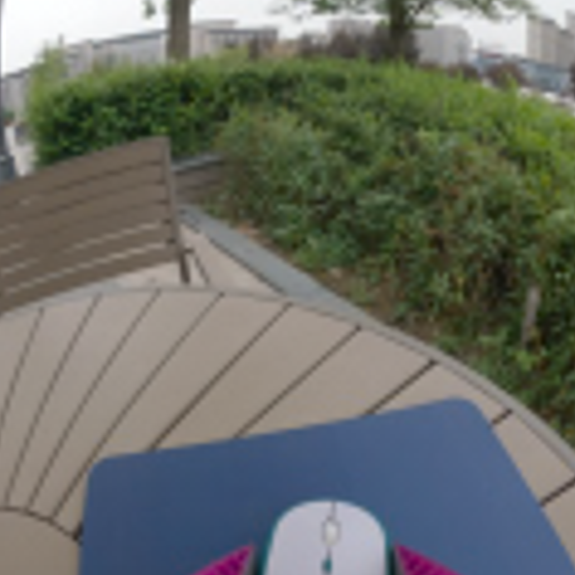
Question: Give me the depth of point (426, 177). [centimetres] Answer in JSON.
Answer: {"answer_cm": 167.6}

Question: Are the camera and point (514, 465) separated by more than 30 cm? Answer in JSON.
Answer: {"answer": false}

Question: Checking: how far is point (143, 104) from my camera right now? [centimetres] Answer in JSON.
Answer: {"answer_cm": 281.3}

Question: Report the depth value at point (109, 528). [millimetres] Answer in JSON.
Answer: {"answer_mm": 187}

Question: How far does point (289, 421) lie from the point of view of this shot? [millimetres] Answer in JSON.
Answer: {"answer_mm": 260}

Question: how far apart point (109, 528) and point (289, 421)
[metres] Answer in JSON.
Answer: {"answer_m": 0.130}

